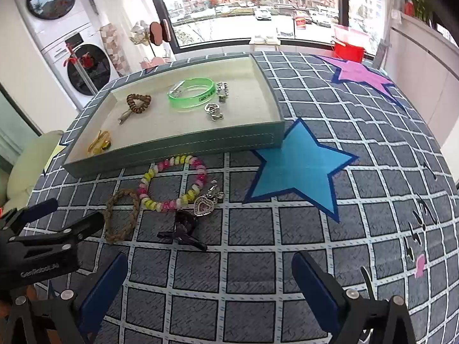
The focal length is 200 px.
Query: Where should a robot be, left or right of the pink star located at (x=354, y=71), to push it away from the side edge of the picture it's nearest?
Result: right
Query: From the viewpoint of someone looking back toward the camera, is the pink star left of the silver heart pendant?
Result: yes
